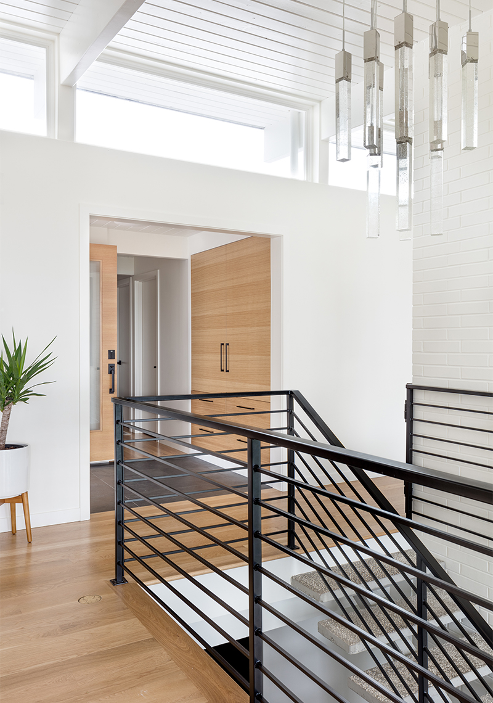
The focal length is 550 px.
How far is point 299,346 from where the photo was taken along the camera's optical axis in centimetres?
448

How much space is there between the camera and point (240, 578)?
3.10 metres

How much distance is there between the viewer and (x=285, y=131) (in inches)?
179

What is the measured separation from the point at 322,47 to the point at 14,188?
218 centimetres

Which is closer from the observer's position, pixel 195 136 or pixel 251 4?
pixel 251 4

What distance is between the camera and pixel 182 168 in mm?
3967

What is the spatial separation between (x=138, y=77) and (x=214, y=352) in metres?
2.56

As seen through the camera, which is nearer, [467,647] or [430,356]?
[467,647]

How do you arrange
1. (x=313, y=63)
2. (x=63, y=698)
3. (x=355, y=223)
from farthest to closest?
(x=355, y=223) > (x=313, y=63) > (x=63, y=698)

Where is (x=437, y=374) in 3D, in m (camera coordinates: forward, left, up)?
(3.35, -1.16, -0.14)

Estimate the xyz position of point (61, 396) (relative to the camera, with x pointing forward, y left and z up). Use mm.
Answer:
(3592, 1201, -295)

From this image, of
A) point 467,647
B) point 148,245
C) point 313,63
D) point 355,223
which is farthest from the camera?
point 148,245

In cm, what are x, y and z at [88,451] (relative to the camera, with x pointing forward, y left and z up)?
(369, 106, -67)

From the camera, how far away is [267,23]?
11.0 ft

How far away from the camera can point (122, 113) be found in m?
3.92

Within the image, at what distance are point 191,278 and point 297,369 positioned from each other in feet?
7.01

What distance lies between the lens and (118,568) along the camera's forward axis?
2.59 metres

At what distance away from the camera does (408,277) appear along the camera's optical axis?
505 cm

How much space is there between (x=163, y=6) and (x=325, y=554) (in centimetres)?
333

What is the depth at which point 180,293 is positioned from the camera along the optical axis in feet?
20.6

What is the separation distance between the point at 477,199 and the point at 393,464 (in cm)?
250

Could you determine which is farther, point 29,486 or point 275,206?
point 275,206

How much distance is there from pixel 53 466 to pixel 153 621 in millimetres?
1614
